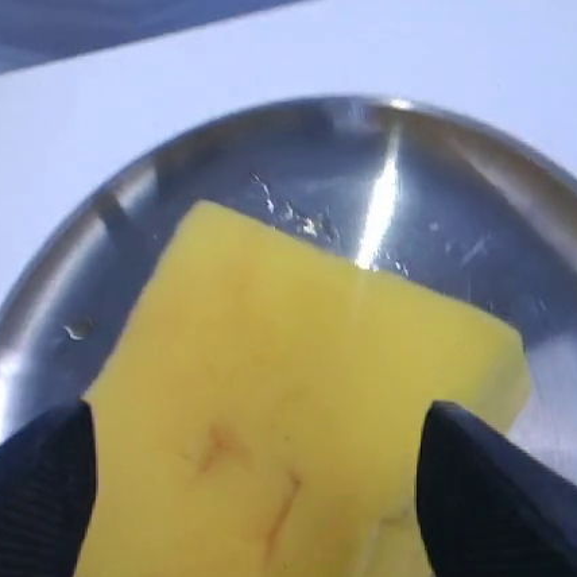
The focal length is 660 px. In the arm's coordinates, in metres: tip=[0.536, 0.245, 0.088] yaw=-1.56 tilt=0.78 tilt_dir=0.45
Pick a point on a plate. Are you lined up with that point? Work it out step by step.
Plate: pixel (22, 351)
Going straight down, the gripper lands at: (321, 494)
Offset right in the image: about -0.141 m
Offset up in the image: about 0.060 m
Image right, in the arm's axes = (cos(yaw), sin(yaw)) = (cos(-1.56), sin(-1.56)) = (0.011, -1.000)
Image up, in the arm's axes = (-sin(yaw), cos(yaw)) = (1.000, 0.011)
Move = offset right * image right + offset up * image up = -0.141 * (0.011, -1.000) + 0.060 * (1.000, 0.011) = (0.058, 0.142) m
Goal = tip + move = (0.536, 0.245) + (0.058, 0.142) = (0.594, 0.387) m
Distance to move = sqrt(0.058^2 + 0.142^2) = 0.153 m
Lined up (within 0.02 m)? 0.153 >= 0.02, so no
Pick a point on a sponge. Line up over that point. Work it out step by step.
Sponge: pixel (290, 391)
Going straight down, the gripper lands at: (321, 494)
Offset right in the image: about -0.008 m
Offset up in the image: about 0.025 m
Image right, in the arm's axes = (cos(yaw), sin(yaw)) = (cos(-1.56), sin(-1.56)) = (0.011, -1.000)
Image up, in the arm's axes = (-sin(yaw), cos(yaw)) = (1.000, 0.011)
Move = offset right * image right + offset up * image up = -0.008 * (0.011, -1.000) + 0.025 * (1.000, 0.011) = (0.025, 0.008) m
Goal = tip + move = (0.536, 0.245) + (0.025, 0.008) = (0.561, 0.253) m
Distance to move = sqrt(0.025^2 + 0.008^2) = 0.026 m
Already lined up (within 0.02 m)? 0.026 >= 0.02, so no
